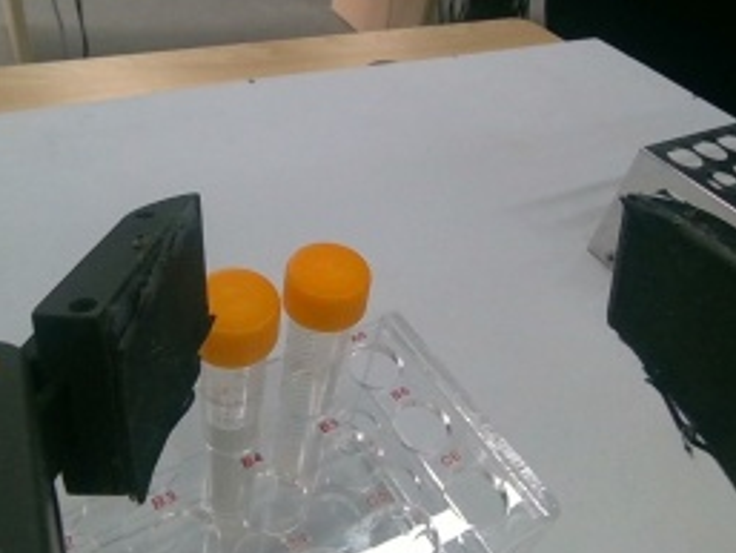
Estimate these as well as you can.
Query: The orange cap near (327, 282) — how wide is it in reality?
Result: 2.0 cm
